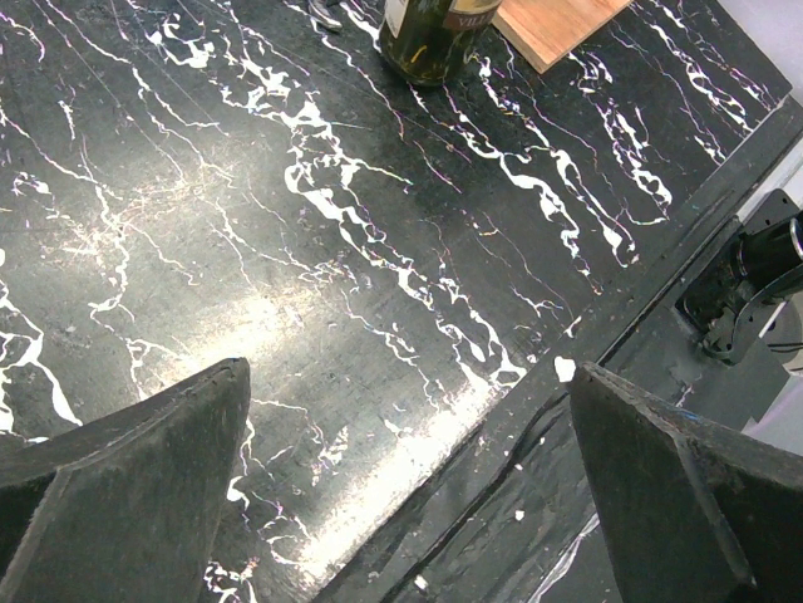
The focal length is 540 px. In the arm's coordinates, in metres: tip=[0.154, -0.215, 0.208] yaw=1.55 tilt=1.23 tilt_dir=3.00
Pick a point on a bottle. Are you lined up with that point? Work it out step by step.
Bottle: pixel (432, 28)
Where the gripper would land if lowered straight down: (305, 437)
Error right in the picture ≈ 0.058 m
Error up in the picture ≈ 0.273 m
Picture right, in the arm's axes = (cos(yaw), sin(yaw)) = (cos(1.55), sin(1.55)) = (0.021, 1.000)
Picture up, in the arm's axes = (-sin(yaw), cos(yaw)) = (-1.000, 0.021)
Move = error right × picture right + error up × picture up = 0.058 × (0.021, 1.000) + 0.273 × (-1.000, 0.021) = (-0.272, 0.064) m
New position = tip + move = (0.154, -0.215) + (-0.272, 0.064) = (-0.118, -0.151) m
Distance to move = √((-0.272)² + 0.064²) = 0.279 m
Lined up (within 0.02 m)? 0.279 ≥ 0.02, so no
